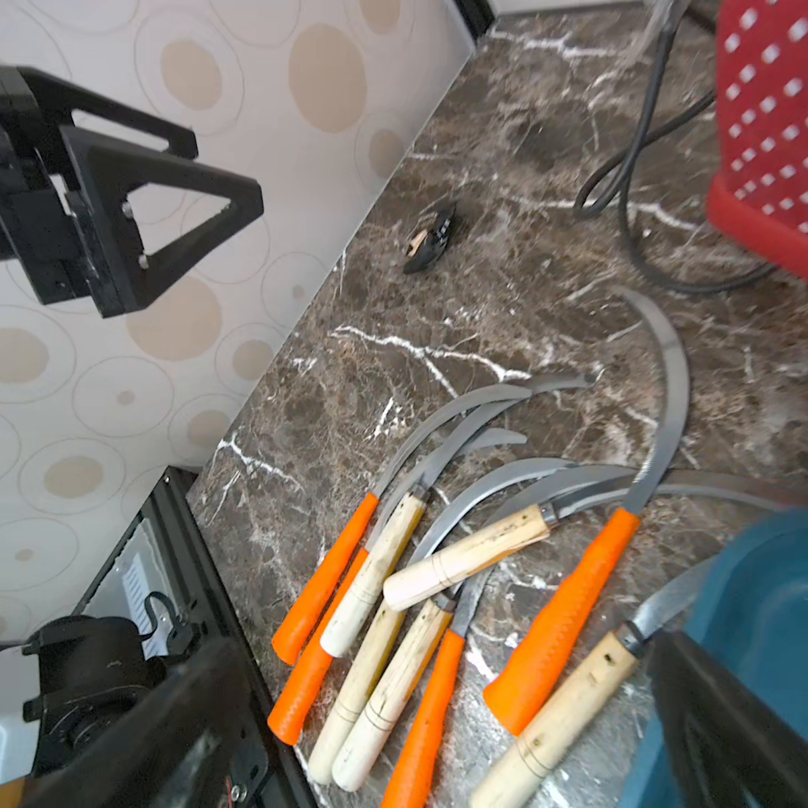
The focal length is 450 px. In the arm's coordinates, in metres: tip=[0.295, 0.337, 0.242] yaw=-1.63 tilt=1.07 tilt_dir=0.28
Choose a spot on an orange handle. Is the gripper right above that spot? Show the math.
Orange handle: at (515, 697)
Spot straight below the gripper: (656, 672)
Gap right in the image ≈ -0.083 m
Gap up in the image ≈ -0.013 m
Image right, in the arm's axes = (cos(yaw), sin(yaw)) = (cos(-1.63), sin(-1.63)) = (-0.059, -0.998)
Image up, in the arm's axes = (-sin(yaw), cos(yaw)) = (0.998, -0.059)
Move = gap right · image right + gap up · image up = -0.083 · (-0.059, -0.998) + (-0.013) · (0.998, -0.059) = (-0.008, 0.084) m
New position = tip + move = (0.295, 0.337) + (-0.008, 0.084) = (0.287, 0.421) m
Length of the move = √((-0.008)² + 0.084²) = 0.084 m
Lined up (within 0.02 m)? 0.084 ≥ 0.02, so no
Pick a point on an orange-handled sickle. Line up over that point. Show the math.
Orange-handled sickle: at (286, 719)
Spot straight below the gripper: (656, 672)
Gap right in the image ≈ -0.280 m
Gap up in the image ≈ -0.032 m
Image right, in the arm's axes = (cos(yaw), sin(yaw)) = (cos(-1.63), sin(-1.63)) = (-0.059, -0.998)
Image up, in the arm's axes = (-sin(yaw), cos(yaw)) = (0.998, -0.059)
Move = gap right · image right + gap up · image up = -0.280 · (-0.059, -0.998) + (-0.032) · (0.998, -0.059) = (-0.015, 0.281) m
New position = tip + move = (0.295, 0.337) + (-0.015, 0.281) = (0.280, 0.618) m
Length of the move = √((-0.015)² + 0.281²) = 0.281 m
Lined up to begin with (within 0.02 m)? 0.281 ≥ 0.02, so no
